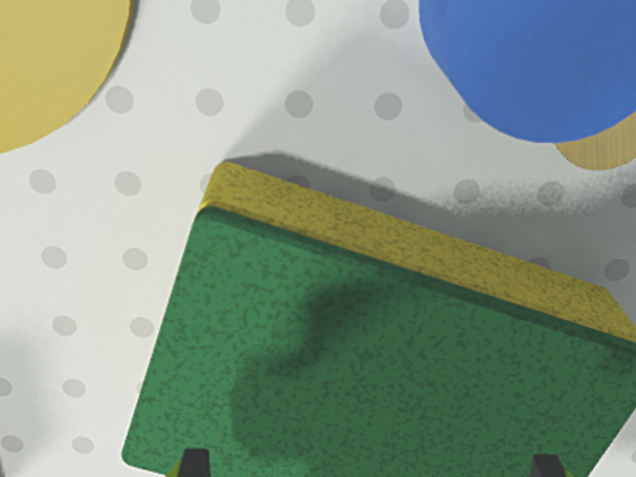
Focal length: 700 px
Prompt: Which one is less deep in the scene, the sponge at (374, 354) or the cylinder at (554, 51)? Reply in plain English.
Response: Comparing the sponge at (374, 354) and the cylinder at (554, 51), the smaller distance from the camera belongs to the cylinder.

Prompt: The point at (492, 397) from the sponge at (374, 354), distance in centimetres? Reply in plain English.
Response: As the crow flies, the point at (492, 397) to the sponge at (374, 354) is 3.0 cm.

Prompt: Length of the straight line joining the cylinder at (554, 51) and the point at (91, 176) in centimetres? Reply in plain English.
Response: Measured point to point, the cylinder at (554, 51) and the point at (91, 176) are 11.1 cm apart.

